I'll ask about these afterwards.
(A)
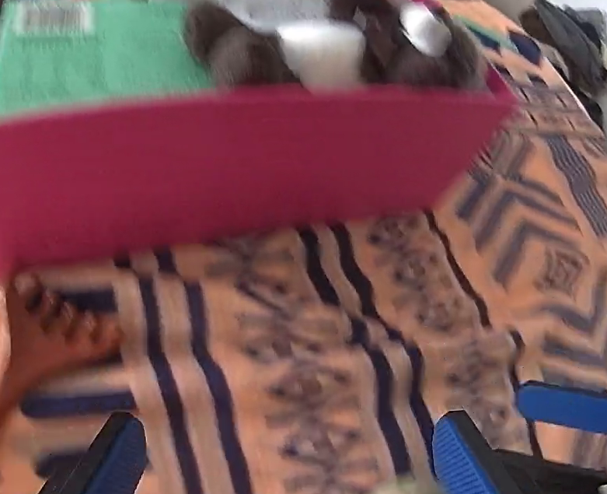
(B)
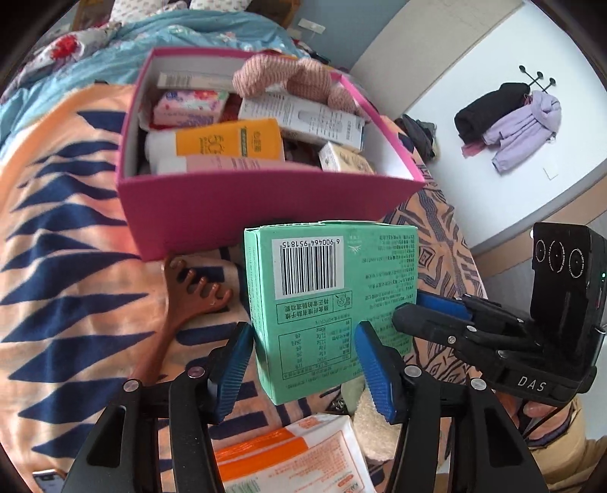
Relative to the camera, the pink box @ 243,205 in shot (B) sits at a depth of 15.7 cm.
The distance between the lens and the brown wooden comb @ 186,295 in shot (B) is 17.4 cm.
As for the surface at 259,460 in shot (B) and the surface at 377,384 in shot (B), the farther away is the surface at 259,460 in shot (B).
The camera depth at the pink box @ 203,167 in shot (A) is 20.5 cm.
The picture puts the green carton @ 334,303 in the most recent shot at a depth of 11.4 cm.
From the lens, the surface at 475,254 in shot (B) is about 128.2 cm away.
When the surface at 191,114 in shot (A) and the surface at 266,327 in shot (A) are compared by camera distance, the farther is the surface at 266,327 in shot (A).
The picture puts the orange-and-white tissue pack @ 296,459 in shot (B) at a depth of 12.2 cm.
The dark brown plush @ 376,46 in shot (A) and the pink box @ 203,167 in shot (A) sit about 9.9 cm from each other.
